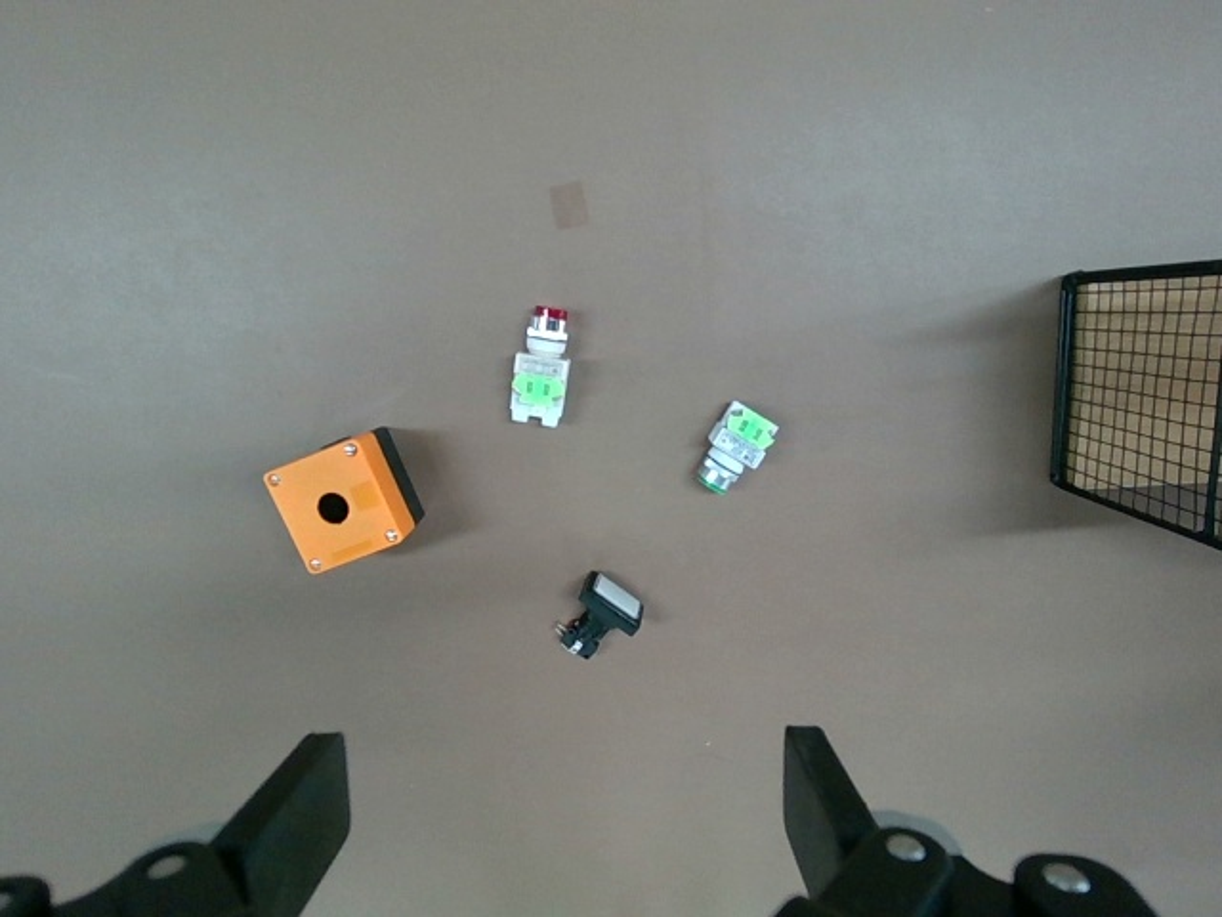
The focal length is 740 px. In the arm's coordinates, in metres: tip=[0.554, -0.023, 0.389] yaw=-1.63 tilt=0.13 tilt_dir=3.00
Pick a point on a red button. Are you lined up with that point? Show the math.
Red button: at (541, 373)
Where the gripper would land: (608, 437)
Error right in the image ≈ -0.044 m
Error up in the image ≈ 0.050 m
Image right, in the arm's axes = (cos(yaw), sin(yaw)) = (cos(-1.63), sin(-1.63)) = (-0.059, -0.998)
Image up, in the arm's axes = (-sin(yaw), cos(yaw)) = (0.998, -0.059)
Move = error right * image right + error up * image up = -0.044 * (-0.059, -0.998) + 0.050 * (0.998, -0.059) = (0.052, 0.041) m
Target = tip + move = (0.554, -0.023) + (0.052, 0.041) = (0.606, 0.018) m
Length of the move = sqrt(0.052^2 + 0.041^2) = 0.066 m
Lined up (within 0.02 m)? 0.066 >= 0.02, so no
